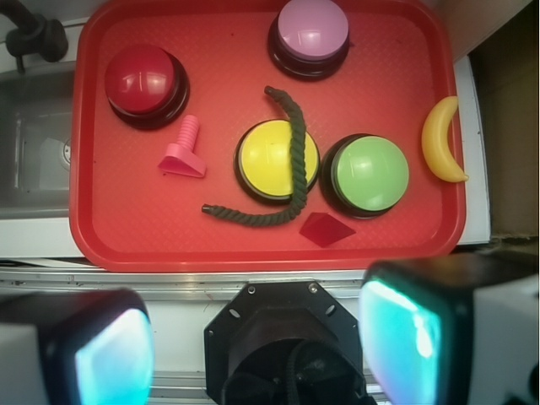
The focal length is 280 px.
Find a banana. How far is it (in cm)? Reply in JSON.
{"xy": [443, 140], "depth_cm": 28.6}
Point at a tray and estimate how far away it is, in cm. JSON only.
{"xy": [110, 245], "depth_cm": 28.5}
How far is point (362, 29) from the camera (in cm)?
30.5
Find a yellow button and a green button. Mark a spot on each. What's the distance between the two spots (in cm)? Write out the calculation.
Yellow button: at (278, 157), depth ≈ 25.4 cm
Green button: at (371, 173), depth ≈ 26.1 cm
Difference in the image plane ≈ 9.0 cm
Depth difference = 26.1 − 25.4 = 0.7 cm
Straight-line distance = √(difference in the image plane² + depth difference²) = √(9.0² + 0.7²) = 9.0 cm
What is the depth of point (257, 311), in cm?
26.5
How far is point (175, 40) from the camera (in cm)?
29.9
